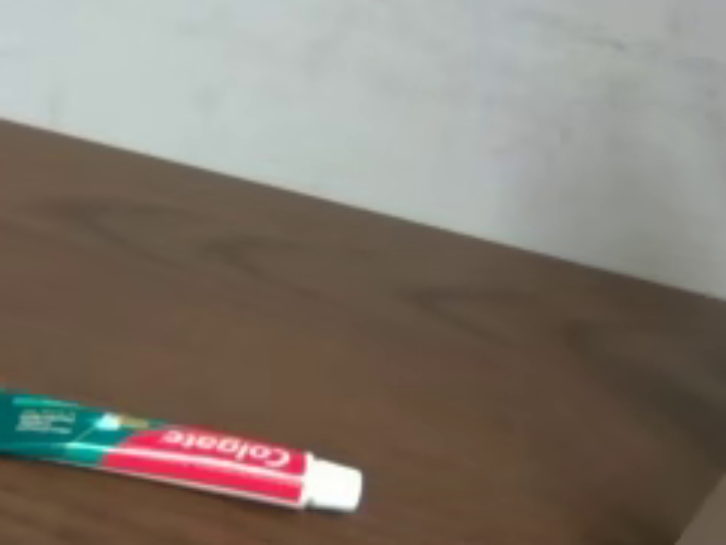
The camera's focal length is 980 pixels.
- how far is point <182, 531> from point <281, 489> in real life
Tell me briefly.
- The direct distance between point <281, 489> and point <182, 531> works out to 4.2 cm.
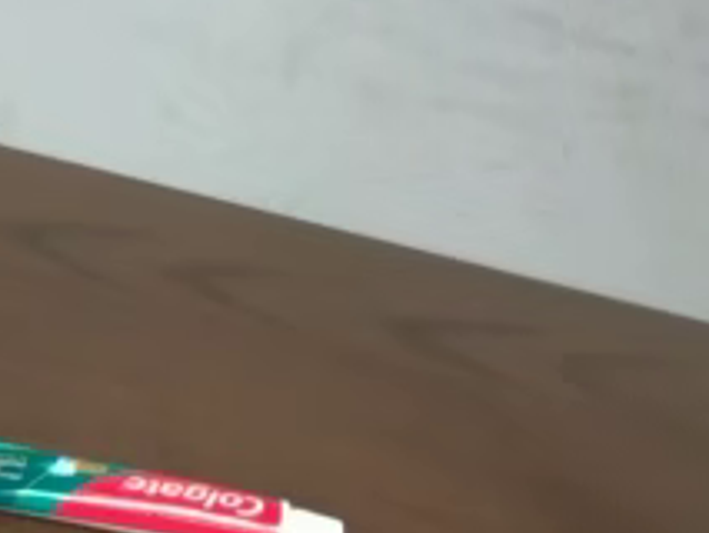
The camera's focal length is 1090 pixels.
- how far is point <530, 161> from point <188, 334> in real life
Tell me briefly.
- The direct distance between point <188, 334> and point <530, 161> works out to 24.6 cm.
